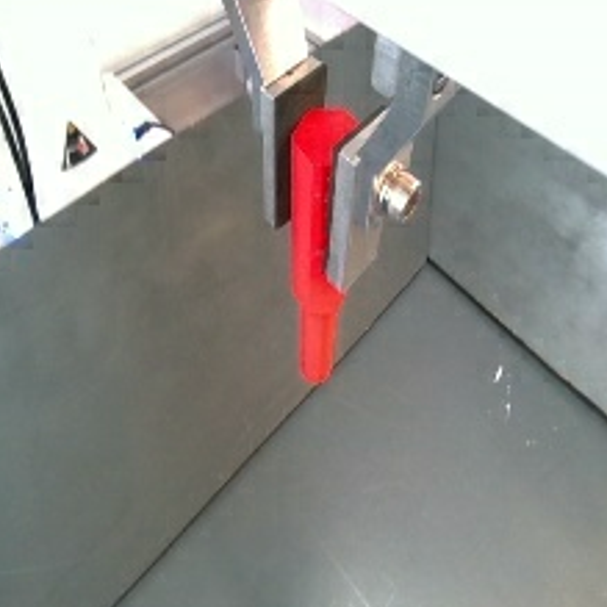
[request] what is distance of the surface at <212, 519> to the camera
I need it in centimeters. Just the number.
[reply] 35.7
[request] Along the viewing direction, how far away is the surface at <40, 212> (centimeters)? Just the number.
[reply] 40.0
[request] Say which is nearer to the lens: the surface at <286, 378> or the surface at <95, 566>.
[reply] surface at <95, 566>
[request] Estimate how far from the lens the surface at <187, 564> is. I need it in centimeters. Just the number.
[reply] 33.9
[request] For this image, determine the depth of the surface at <167, 478>. I need it in centimeters. Just the number.
[reply] 33.6
[request] depth of the surface at <425, 572>
I need it in centimeters. Just the number.
[reply] 34.4
[request] What's the spatial distance between the surface at <40, 212> and the surface at <212, 519> (centimeters)? Just the number.
[reply] 26.7
